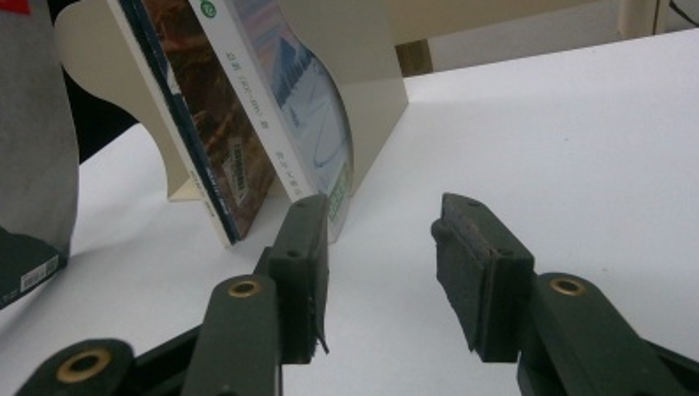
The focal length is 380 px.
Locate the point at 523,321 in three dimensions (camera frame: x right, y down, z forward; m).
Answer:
(0.033, 0.024, 0.073)

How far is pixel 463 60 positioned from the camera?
6.661 ft

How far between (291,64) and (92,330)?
0.221 m

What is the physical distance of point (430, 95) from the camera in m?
0.355

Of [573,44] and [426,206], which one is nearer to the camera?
[426,206]

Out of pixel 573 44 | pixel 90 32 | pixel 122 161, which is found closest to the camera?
pixel 90 32

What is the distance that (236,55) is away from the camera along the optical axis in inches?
6.78

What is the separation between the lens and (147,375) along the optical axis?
6.1cm

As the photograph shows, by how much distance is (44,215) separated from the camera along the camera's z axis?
0.999 feet

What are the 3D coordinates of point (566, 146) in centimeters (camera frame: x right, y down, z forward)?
(13.7, -3.2, 24.0)

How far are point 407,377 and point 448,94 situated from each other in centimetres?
25.9

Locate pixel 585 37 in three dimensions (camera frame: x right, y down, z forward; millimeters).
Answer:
(1110, -754, 1788)

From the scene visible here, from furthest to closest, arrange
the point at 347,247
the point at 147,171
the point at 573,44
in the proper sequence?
the point at 573,44
the point at 147,171
the point at 347,247

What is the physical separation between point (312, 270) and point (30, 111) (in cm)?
31.1

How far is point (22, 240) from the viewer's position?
0.956 feet

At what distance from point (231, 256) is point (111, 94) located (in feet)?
0.635

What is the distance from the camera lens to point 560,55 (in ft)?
1.094

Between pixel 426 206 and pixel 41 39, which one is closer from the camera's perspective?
pixel 426 206

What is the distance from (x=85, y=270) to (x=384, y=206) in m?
0.262

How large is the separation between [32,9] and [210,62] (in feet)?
0.531

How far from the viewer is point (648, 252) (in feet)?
0.554

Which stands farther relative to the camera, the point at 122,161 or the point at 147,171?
the point at 122,161

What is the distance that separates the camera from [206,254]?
280 millimetres
